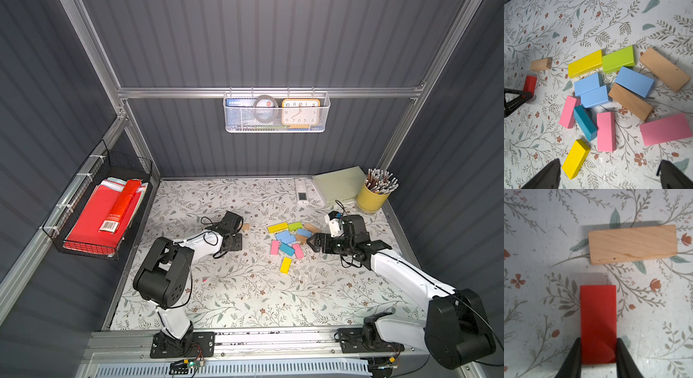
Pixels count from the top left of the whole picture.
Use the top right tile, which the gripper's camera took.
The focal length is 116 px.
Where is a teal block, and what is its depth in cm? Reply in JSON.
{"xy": [585, 124], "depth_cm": 19.9}
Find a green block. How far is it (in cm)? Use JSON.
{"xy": [618, 59], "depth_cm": 20.7}
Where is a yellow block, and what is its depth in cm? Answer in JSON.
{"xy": [585, 63], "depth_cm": 24.2}
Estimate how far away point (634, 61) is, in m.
0.194
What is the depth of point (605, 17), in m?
0.255
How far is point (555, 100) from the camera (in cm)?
28.6
